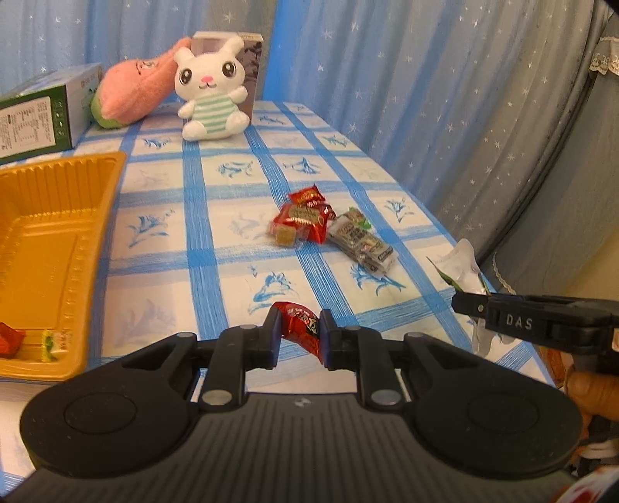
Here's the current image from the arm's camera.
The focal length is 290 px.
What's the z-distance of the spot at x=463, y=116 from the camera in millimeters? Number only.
806
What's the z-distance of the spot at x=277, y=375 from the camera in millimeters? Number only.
213
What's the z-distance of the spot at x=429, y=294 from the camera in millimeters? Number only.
311
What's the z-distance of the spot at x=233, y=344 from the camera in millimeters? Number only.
86
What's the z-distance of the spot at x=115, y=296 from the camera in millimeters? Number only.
226
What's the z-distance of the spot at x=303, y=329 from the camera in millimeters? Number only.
133
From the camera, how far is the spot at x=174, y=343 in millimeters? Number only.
85
